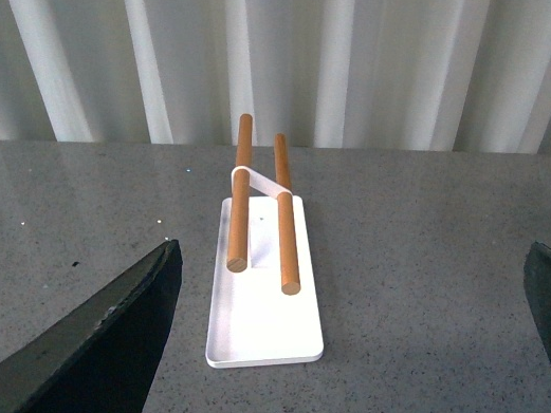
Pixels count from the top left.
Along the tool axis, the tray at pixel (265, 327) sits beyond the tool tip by 0.204 m.
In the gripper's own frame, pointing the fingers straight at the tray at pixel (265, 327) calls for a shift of 0.053 m to the left and 0.273 m down.
